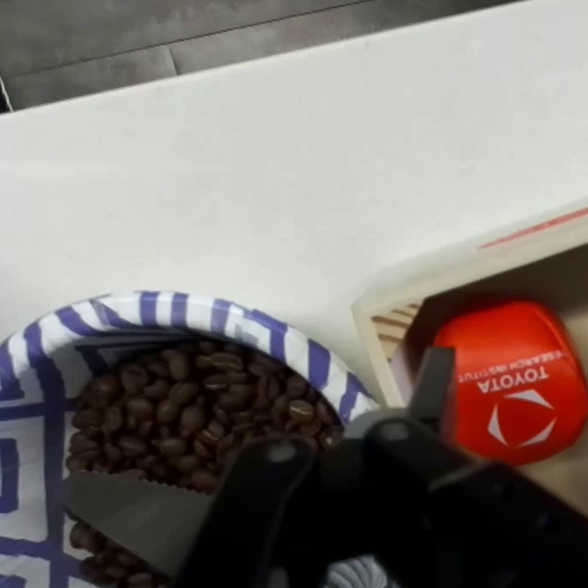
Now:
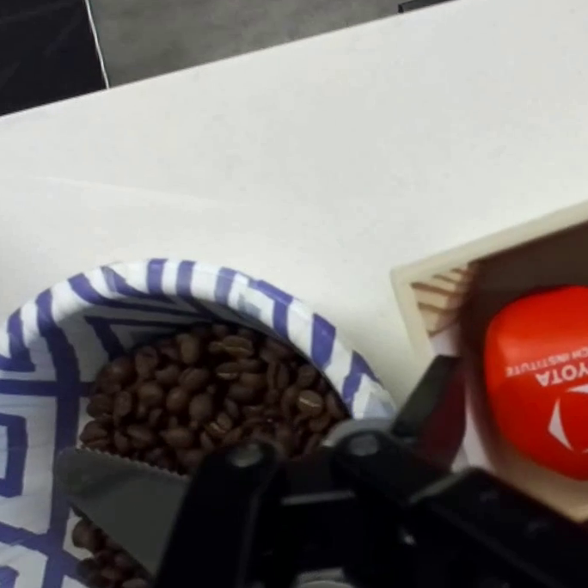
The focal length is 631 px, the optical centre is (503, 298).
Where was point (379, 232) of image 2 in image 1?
[356, 247]
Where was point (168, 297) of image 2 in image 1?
[160, 327]
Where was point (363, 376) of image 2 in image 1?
[358, 395]
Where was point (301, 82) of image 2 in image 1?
[271, 101]
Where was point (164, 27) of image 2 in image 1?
out of view
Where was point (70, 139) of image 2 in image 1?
[23, 154]
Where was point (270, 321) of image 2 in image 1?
[267, 348]
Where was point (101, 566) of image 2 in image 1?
[104, 565]
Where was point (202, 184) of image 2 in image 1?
[173, 201]
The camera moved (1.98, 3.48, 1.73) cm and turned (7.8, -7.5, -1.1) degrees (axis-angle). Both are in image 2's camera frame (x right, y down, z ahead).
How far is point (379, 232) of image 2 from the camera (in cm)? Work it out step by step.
Match in image 1: (356, 247)
Lens distortion: small
Without the rotation = (356, 247) rotated by (-7.8, 7.5, 1.1) degrees = (441, 331)
Parallax in y = 331 - 232 = 99 px
Pixels from centre = 331 - 298 = 33 px
Depth = (focal length * move down - pixels from centre * move ahead) / parallax = (631 * 3.48 - 33 * 1.73) / 99 = (2195.88 - 57.09) / 99 = 2138.79 / 99 = 21.6 cm
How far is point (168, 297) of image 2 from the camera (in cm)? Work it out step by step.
Match in image 1: (160, 327)
Lens distortion: small
Without the rotation = (160, 327) rotated by (-7.8, 7.5, 1.1) degrees = (255, 404)
Parallax in y = 404 - 297 = 107 px
Pixels from centre = 404 - 298 = 106 px
Depth = (focal length * move down - pixels from centre * move ahead) / parallax = (631 * 3.48 - 106 * 1.73) / 107 = (2195.88 - 183.38) / 107 = 2012.5 / 107 = 18.8 cm
